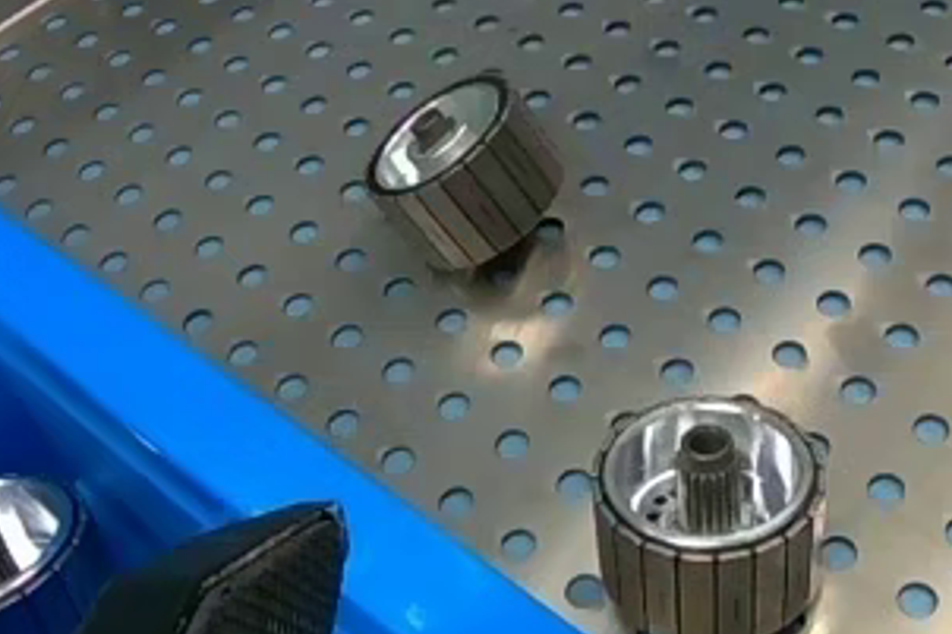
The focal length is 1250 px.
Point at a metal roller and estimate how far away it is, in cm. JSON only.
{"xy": [707, 487], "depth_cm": 19.9}
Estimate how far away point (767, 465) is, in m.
0.21
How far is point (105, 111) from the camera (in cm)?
31.0
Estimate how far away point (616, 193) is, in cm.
26.9
